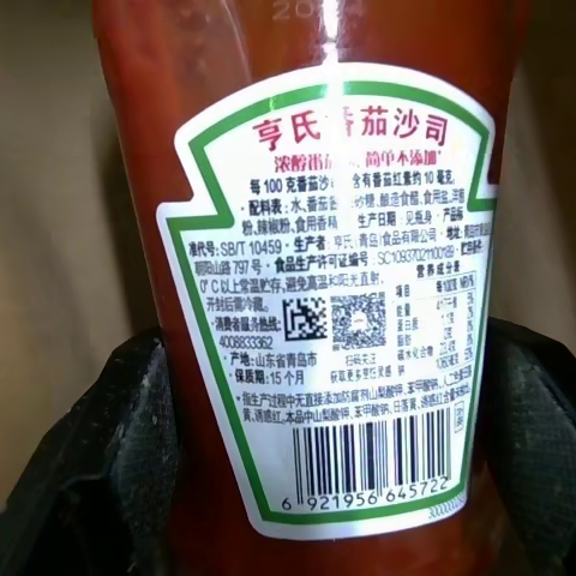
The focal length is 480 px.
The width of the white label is 4.6 cm.
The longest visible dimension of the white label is 6.7 cm.
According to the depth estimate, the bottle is 6.2 cm from the camera.
